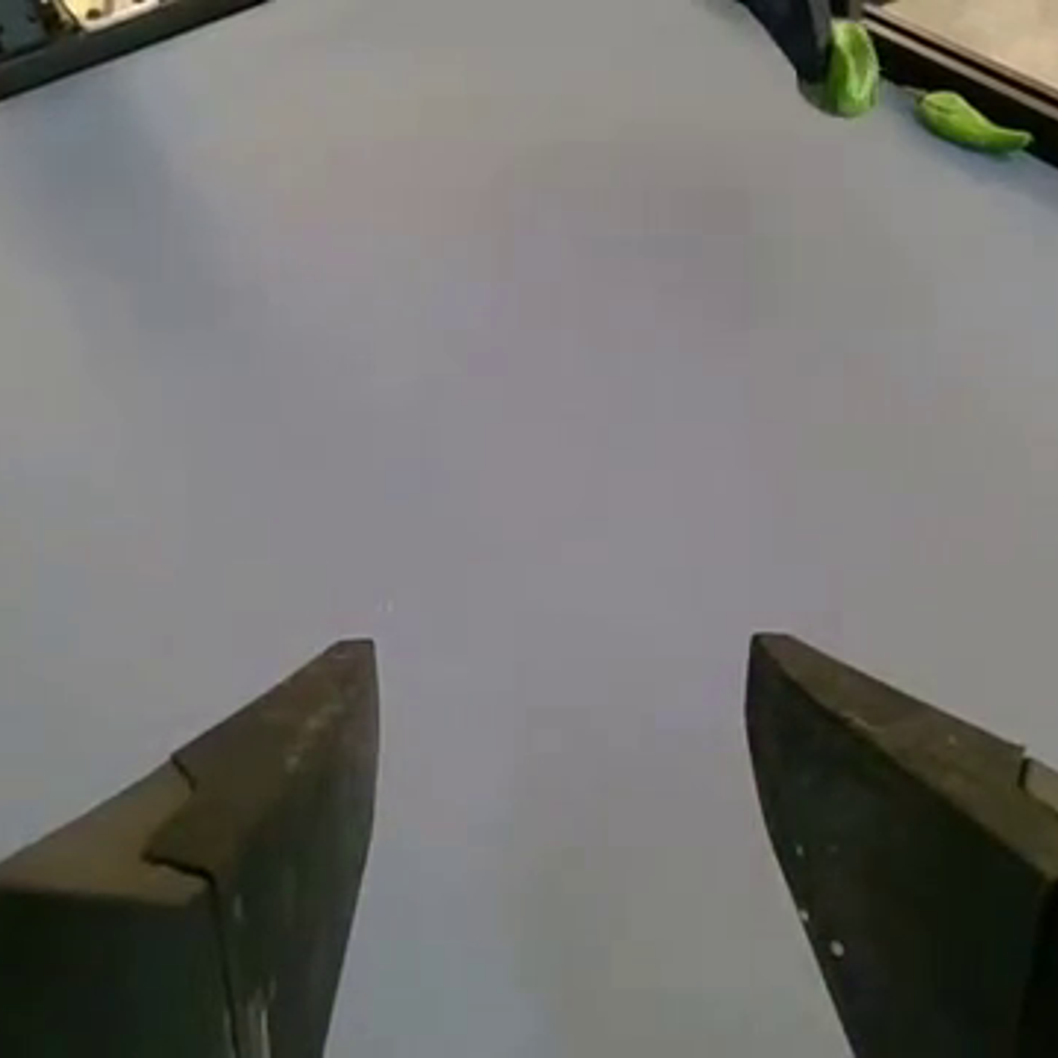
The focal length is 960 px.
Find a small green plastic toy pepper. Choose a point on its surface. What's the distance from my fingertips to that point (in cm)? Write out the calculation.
Where the fingertips would meet: at (557, 688), depth ≈ 10.9 cm
Small green plastic toy pepper: at (947, 116), depth ≈ 43.2 cm
Forward = object depth - fingertip depth = 43.2 - 10.9 = 32.3 cm
Right of the fingertips ≈ 21.0 cm
Down from the fingertips ≈ -20.6 cm
Total distance = √(forward² + right² + down²) = √(32.3² + 21.0² + (-20.6)²) = 43.7 cm
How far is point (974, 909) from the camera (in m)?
0.066
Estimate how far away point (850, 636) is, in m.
0.294
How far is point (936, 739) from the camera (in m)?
0.077
